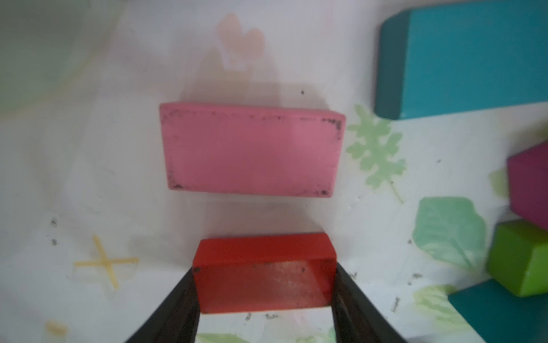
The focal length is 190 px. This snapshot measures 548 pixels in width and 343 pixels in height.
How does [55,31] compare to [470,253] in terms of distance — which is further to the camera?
[470,253]

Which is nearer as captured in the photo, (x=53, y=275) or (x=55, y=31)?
(x=55, y=31)

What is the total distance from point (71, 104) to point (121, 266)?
0.077 metres

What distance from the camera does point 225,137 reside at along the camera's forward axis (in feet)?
0.212

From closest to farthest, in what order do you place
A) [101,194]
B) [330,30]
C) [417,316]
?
[330,30], [101,194], [417,316]

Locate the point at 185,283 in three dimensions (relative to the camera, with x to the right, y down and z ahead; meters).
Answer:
(-0.034, 0.045, 0.079)

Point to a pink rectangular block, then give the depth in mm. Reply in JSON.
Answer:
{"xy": [252, 148], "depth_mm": 66}

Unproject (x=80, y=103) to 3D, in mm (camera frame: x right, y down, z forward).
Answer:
(-73, -23, 75)

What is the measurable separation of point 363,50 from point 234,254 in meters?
0.089

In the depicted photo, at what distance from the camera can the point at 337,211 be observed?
9.1 centimetres

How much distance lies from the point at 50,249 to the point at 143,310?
0.183 ft

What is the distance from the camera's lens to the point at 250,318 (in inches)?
4.46

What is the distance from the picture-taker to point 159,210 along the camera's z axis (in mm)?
90

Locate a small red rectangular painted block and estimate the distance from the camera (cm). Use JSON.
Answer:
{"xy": [261, 249], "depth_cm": 8.5}

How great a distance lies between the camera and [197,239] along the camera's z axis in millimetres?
95

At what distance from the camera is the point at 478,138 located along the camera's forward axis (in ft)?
0.262

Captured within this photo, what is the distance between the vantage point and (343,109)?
0.075m

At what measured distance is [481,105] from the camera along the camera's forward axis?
2.43 inches

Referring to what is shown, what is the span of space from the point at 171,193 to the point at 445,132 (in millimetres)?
120
